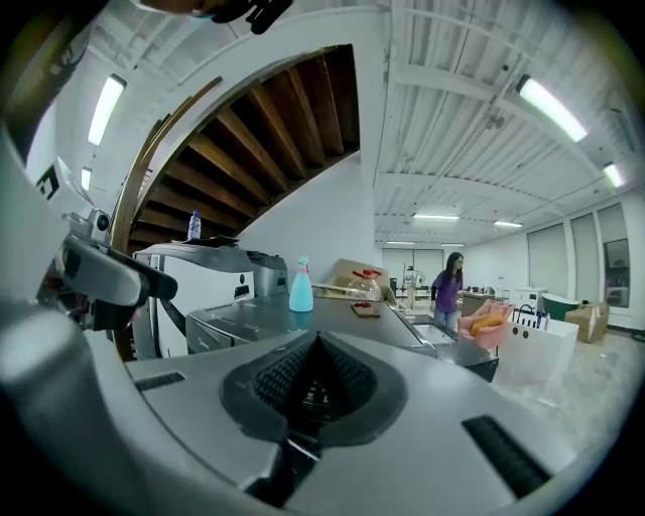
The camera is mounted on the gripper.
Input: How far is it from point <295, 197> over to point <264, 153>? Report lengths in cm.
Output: 67.4 centimeters.
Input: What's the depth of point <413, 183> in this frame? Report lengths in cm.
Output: 233.5 centimeters.
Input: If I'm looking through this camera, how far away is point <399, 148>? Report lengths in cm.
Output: 175.9 centimeters.
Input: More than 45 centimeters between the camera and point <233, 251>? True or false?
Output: True.
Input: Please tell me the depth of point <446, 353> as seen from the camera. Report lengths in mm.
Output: 618 millimeters.
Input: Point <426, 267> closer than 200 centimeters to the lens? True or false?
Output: False.
